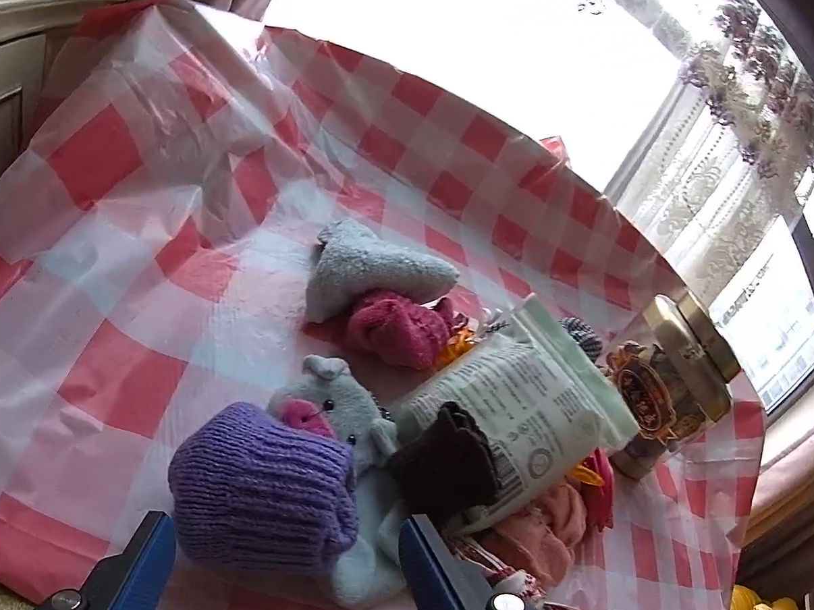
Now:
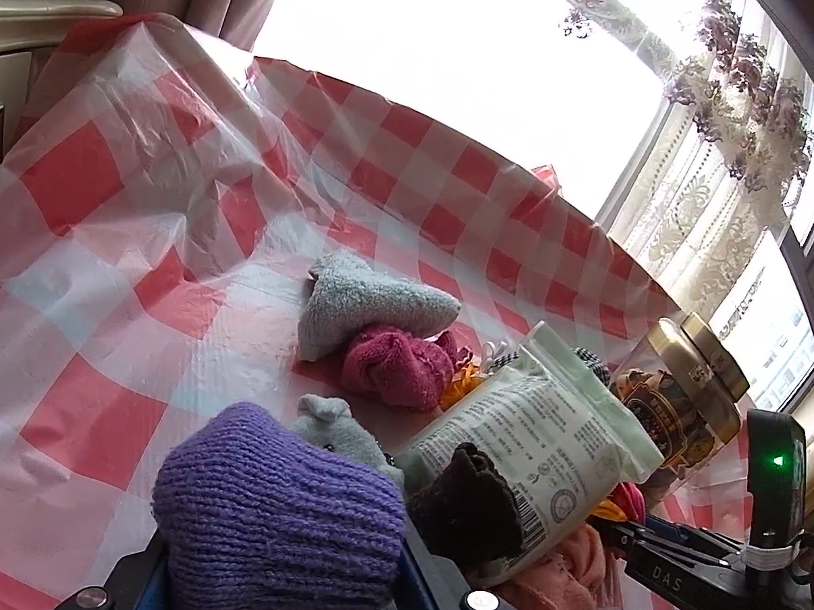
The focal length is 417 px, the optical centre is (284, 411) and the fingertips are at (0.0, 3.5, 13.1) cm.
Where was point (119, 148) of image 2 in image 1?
[138, 127]
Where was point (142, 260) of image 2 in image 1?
[162, 230]
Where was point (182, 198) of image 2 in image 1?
[198, 170]
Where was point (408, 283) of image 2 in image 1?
[409, 252]
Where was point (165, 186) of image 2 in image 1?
[181, 160]
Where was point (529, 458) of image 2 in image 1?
[510, 418]
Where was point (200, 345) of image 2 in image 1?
[216, 308]
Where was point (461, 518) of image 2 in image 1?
[442, 468]
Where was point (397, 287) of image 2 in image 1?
[398, 256]
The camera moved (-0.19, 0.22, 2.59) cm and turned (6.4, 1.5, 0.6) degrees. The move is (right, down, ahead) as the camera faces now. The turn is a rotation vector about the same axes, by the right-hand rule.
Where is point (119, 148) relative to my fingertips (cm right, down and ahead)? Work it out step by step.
Same point in image 1: (138, 127)
Lens distortion: too large to triangulate
Depth ≈ 20.1 cm
Right of the camera ≈ -10.0 cm
Down from the camera ≈ -15.9 cm
From the fingertips = (right, down, depth) - fingertips = (-10.0, -15.9, 20.1) - (0.0, 3.5, 13.1) = (-10.0, -19.4, 7.0) cm
Between the fingers? no
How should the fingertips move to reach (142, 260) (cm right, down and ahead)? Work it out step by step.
Same point in image 1: (162, 230)
Lens distortion: too large to triangulate
Depth ≈ 23.6 cm
Right of the camera ≈ -8.8 cm
Down from the camera ≈ -9.4 cm
From the fingertips = (right, down, depth) - fingertips = (-8.8, -9.4, 23.6) - (0.0, 3.5, 13.1) = (-8.8, -12.9, 10.5) cm
Between the fingers? no
